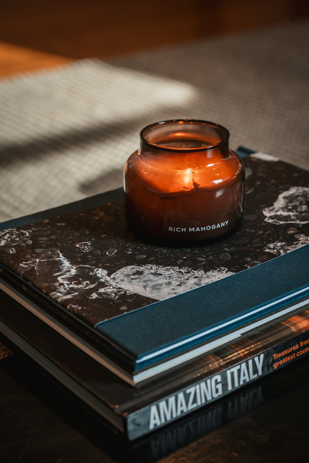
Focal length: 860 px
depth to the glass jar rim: 29.5 inches.
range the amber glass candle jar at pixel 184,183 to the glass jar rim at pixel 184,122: 3.1 inches.
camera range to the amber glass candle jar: 27.3 inches.
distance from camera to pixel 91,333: 24.4 inches.
